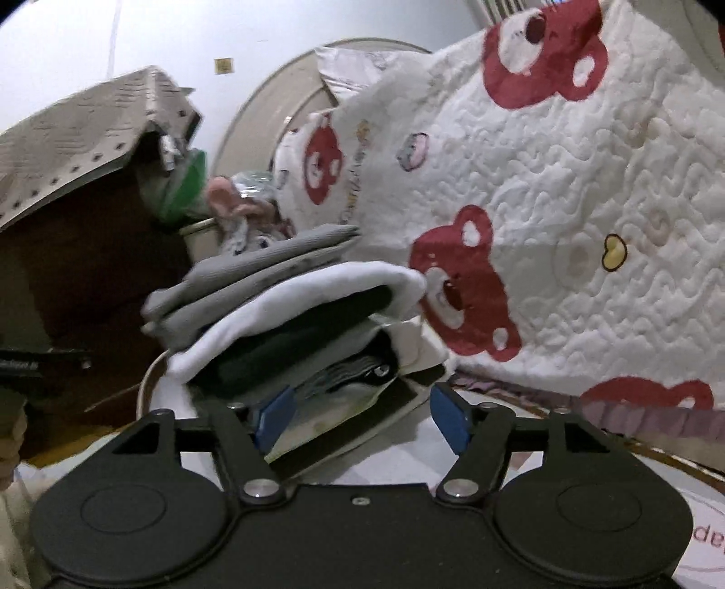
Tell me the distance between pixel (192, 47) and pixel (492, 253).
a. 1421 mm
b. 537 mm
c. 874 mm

a

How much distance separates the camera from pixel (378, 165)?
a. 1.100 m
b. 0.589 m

b

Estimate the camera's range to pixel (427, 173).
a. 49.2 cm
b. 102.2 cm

a

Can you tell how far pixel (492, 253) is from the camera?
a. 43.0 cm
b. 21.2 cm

a

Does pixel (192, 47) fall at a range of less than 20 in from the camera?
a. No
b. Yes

a

